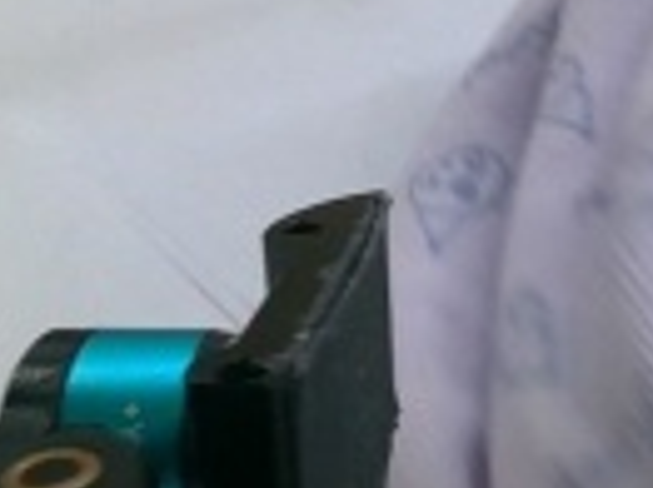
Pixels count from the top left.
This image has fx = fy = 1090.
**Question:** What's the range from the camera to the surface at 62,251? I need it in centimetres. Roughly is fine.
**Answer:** 26cm

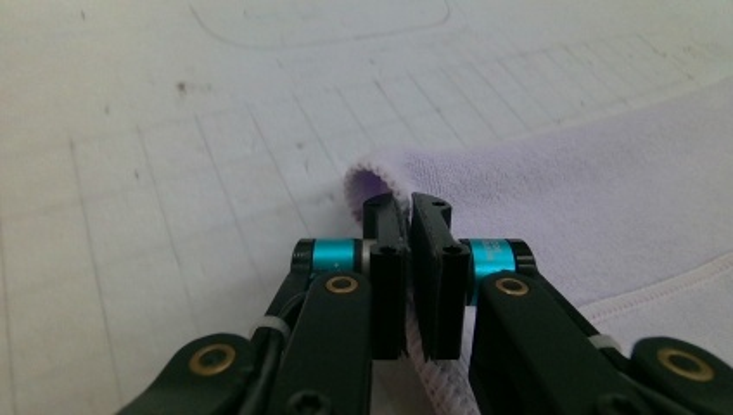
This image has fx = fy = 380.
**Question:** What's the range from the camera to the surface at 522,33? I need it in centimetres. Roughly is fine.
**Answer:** 23cm

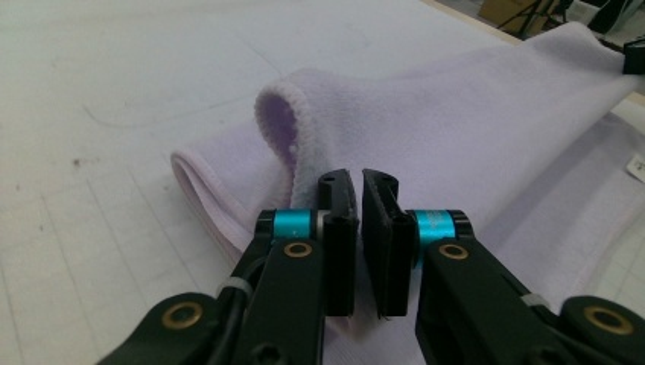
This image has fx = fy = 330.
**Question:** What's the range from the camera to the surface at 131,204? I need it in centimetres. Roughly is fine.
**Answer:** 17cm

